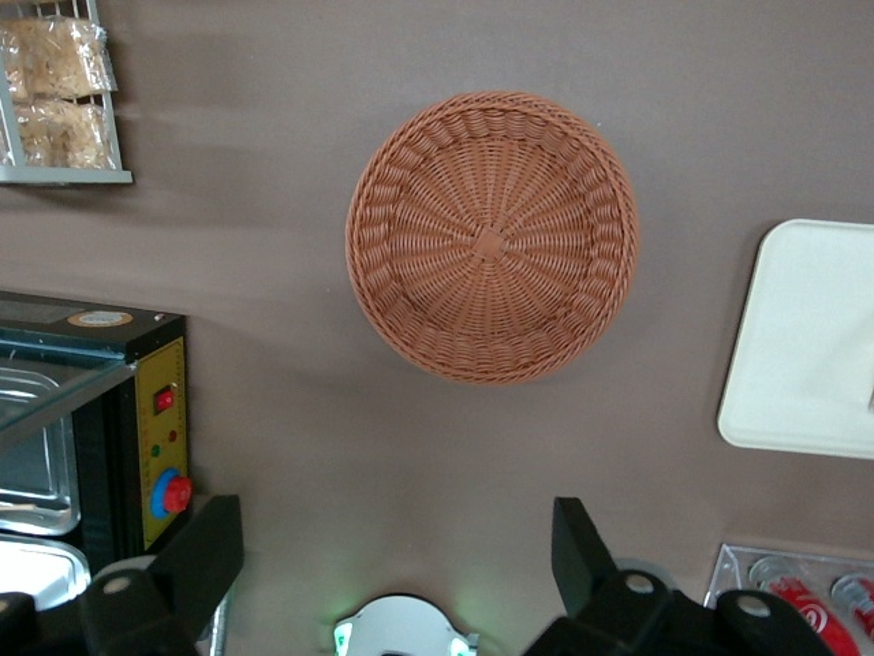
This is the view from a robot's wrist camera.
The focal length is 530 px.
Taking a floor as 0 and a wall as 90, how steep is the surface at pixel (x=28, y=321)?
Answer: about 87°
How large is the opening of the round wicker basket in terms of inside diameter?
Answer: about 27.4 centimeters
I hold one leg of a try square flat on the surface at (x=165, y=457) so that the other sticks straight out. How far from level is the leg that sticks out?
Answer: about 3°
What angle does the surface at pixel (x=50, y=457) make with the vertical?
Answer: about 86°
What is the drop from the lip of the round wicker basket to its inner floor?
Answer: about 4.6 centimeters
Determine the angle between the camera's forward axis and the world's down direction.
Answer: about 16°
